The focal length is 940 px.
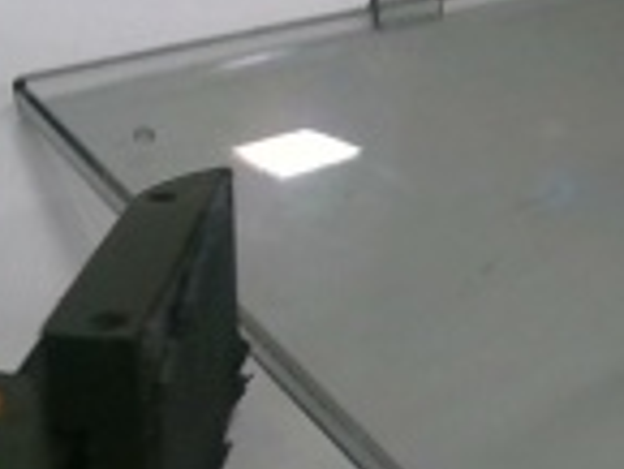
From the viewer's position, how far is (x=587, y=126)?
21.1cm

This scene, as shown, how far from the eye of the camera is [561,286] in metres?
0.177

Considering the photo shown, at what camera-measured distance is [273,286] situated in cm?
15.3

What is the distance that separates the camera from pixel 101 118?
162mm

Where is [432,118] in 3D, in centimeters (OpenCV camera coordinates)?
(2.5, -2.4, 19.3)

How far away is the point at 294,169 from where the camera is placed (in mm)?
170

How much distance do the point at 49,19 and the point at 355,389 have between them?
0.087 metres

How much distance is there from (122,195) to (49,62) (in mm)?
31

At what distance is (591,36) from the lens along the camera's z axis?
0.234m

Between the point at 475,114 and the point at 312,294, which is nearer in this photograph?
the point at 312,294

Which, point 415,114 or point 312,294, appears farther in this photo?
point 415,114

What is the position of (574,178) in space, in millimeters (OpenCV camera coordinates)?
(57, -12, 198)

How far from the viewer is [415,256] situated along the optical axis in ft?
0.552

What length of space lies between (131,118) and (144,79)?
10mm

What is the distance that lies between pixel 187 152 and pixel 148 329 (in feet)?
0.307

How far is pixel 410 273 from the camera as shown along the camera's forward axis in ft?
0.543

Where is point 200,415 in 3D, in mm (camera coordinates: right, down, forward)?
(-10, 17, 89)

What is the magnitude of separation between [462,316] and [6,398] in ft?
0.344

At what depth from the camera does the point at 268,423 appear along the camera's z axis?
0.138 metres

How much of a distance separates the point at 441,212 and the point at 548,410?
0.042m
